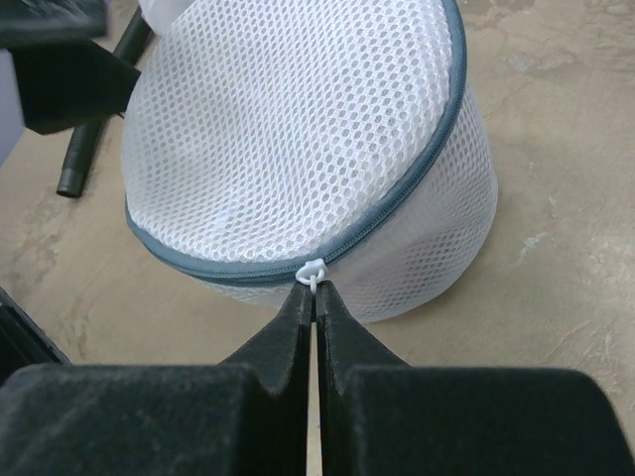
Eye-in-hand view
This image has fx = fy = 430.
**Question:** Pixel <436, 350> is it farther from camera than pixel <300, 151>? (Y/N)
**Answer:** Y.

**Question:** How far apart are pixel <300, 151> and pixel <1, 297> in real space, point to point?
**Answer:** About 0.477 m.

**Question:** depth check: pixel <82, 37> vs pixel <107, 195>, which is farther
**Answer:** Pixel <107, 195>.

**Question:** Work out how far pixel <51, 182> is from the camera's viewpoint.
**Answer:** About 0.520 m.

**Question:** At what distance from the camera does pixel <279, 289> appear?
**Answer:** About 0.151 m.

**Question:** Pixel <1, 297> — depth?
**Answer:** About 0.472 m.

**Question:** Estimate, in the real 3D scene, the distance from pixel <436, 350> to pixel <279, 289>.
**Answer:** About 0.133 m.

